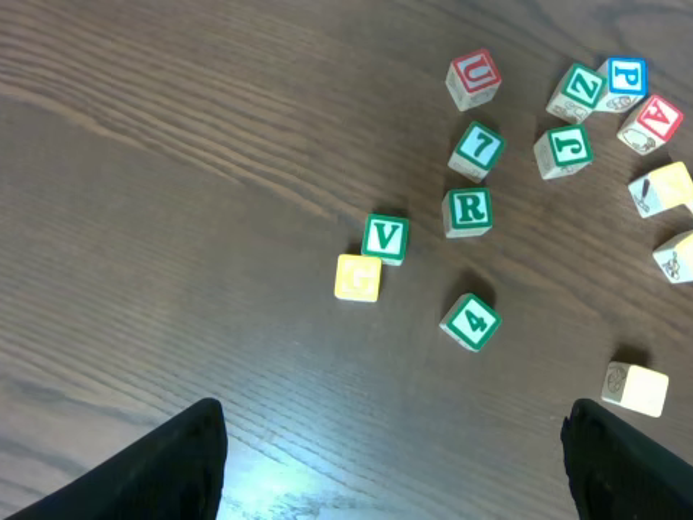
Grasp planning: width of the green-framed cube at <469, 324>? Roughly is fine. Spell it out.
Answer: Three centimetres
